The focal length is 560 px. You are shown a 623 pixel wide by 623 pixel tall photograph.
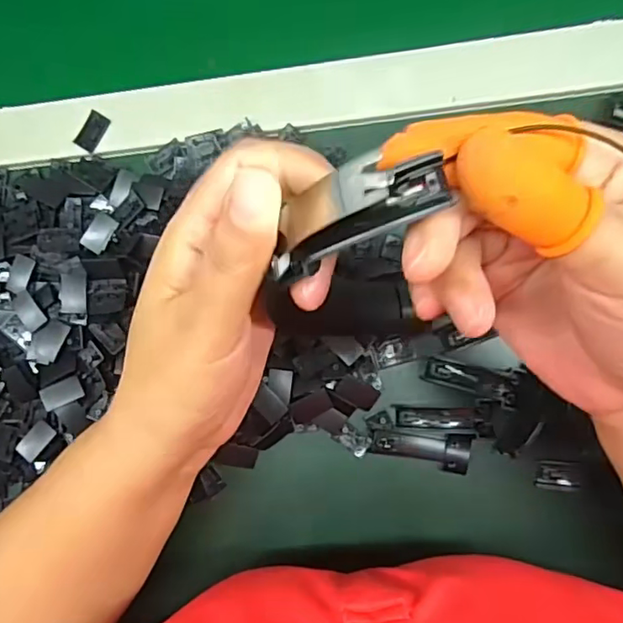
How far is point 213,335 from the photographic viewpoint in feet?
0.607

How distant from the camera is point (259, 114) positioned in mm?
379

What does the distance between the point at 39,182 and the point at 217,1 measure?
0.351m

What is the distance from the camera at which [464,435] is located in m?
0.354

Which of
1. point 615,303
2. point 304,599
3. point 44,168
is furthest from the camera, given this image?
point 44,168

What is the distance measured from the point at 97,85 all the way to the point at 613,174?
0.543 m

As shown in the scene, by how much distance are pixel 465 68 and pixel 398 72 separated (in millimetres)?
41

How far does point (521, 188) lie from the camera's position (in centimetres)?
17.0

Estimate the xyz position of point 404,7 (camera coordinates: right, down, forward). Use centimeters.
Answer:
(9.4, -31.9, 64.9)

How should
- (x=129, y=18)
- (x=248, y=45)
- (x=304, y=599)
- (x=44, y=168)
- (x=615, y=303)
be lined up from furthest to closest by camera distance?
(x=248, y=45), (x=129, y=18), (x=44, y=168), (x=304, y=599), (x=615, y=303)

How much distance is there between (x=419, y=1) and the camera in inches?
25.42

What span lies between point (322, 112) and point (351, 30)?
1.092ft

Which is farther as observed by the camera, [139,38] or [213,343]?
[139,38]

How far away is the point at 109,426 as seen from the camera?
21.7cm

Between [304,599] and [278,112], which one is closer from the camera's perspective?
[304,599]

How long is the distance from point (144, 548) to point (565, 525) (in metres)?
0.266

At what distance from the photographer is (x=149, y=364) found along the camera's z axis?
0.199 meters

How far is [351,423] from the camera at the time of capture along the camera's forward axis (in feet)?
1.189

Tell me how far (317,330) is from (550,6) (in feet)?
1.506

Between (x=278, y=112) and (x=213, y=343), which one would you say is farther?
(x=278, y=112)

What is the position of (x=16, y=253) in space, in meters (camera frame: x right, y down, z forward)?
(-0.193, -0.037, 0.353)

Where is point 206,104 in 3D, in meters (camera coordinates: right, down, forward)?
(-0.072, -0.134, 0.381)

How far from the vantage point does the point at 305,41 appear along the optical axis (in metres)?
0.663
